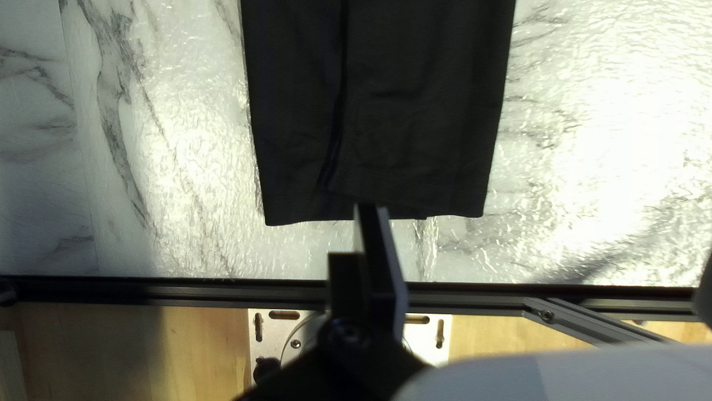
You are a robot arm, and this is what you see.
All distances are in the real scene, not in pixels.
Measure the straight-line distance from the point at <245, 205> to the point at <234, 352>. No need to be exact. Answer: about 15 centimetres
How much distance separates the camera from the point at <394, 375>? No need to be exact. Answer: about 10 centimetres
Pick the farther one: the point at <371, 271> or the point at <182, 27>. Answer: the point at <182, 27>
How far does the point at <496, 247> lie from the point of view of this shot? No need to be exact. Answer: about 50 centimetres
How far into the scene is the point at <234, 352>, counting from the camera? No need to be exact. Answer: about 54 centimetres
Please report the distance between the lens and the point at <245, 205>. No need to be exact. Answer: about 49 centimetres
